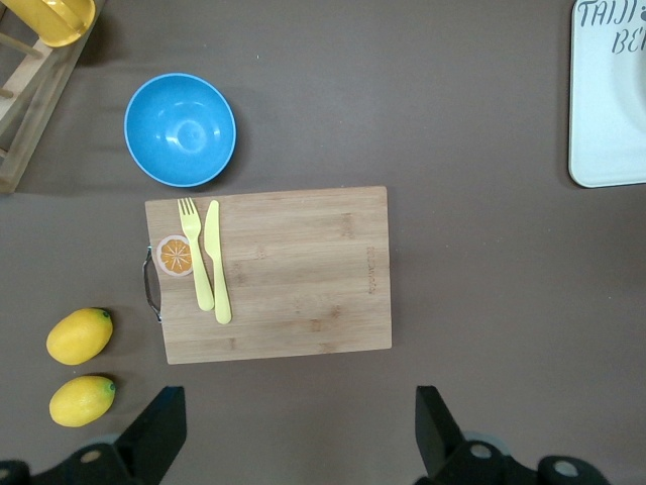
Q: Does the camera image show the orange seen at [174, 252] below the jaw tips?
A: No
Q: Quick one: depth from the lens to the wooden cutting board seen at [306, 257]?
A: ~545 mm
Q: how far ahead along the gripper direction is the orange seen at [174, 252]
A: ~373 mm
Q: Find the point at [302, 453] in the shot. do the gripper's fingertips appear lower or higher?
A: Higher
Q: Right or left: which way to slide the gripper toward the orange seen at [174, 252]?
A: Left
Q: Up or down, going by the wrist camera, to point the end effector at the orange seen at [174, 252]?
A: Up
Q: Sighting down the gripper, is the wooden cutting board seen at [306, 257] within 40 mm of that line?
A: Yes
